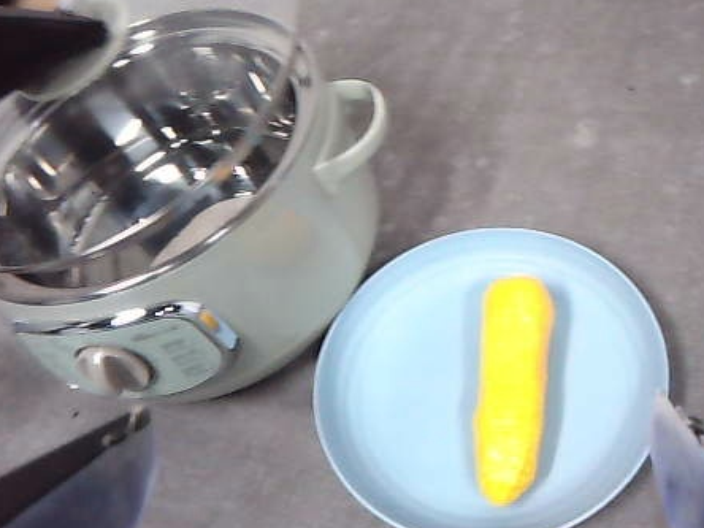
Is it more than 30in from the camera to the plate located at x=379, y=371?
no
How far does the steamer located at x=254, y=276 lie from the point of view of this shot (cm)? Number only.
39.0
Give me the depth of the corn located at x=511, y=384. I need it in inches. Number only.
14.6
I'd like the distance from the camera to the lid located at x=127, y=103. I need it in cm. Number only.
51.6
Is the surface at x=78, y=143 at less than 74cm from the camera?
yes
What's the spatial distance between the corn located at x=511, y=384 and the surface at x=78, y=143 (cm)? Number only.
33.6
